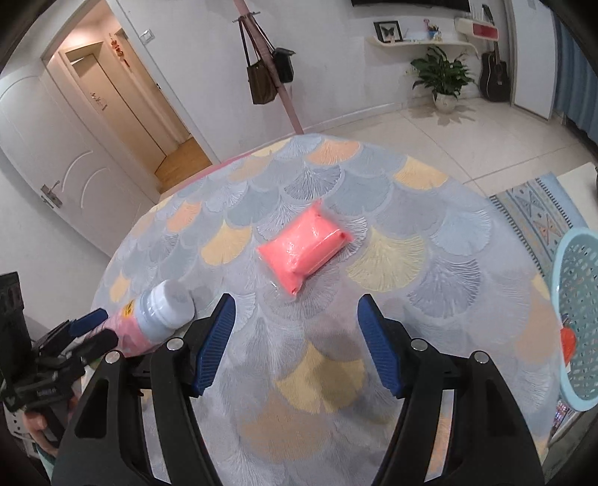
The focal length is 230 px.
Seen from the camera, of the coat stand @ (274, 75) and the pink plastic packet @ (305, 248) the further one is the coat stand.
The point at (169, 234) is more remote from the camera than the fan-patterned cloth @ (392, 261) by 0.105 metres.
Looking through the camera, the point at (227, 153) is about 1.600 metres away.
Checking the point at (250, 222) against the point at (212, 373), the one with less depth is the point at (212, 373).
